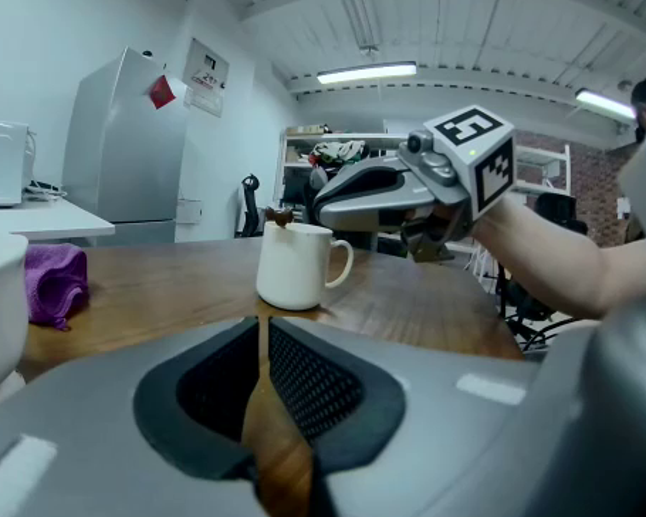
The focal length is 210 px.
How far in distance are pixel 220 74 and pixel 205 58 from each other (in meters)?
0.22

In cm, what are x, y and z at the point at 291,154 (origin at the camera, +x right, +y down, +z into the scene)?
(-29.8, -108.3, 203.7)

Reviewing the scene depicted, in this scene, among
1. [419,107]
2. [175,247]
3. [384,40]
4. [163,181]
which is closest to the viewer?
[175,247]

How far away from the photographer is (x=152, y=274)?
234 millimetres

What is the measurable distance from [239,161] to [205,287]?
2.03 metres

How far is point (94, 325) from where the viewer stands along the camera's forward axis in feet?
0.37

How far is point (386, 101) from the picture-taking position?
234.6cm

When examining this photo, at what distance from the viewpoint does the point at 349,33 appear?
5.009ft

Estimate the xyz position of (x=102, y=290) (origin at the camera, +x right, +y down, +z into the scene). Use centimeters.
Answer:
(-23.2, 4.8, 16.0)

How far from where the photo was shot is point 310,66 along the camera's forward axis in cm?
205.3

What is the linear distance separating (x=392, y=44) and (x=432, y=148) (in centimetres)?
269.9

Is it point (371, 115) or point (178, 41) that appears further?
point (371, 115)

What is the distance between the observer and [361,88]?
236.2cm

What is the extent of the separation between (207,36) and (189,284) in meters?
2.19

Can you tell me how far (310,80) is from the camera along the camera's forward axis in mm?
2274

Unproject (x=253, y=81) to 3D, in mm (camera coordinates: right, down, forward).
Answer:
(-676, -1897, 1732)

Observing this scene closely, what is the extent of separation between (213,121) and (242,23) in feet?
4.12

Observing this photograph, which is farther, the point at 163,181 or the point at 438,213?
the point at 163,181

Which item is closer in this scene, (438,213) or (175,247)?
(438,213)

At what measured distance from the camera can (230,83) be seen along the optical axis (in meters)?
1.46

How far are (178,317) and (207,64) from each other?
2.05m

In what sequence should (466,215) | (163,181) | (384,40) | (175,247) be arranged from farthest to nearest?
(384,40), (163,181), (175,247), (466,215)

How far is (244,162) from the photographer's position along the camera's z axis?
1960 millimetres
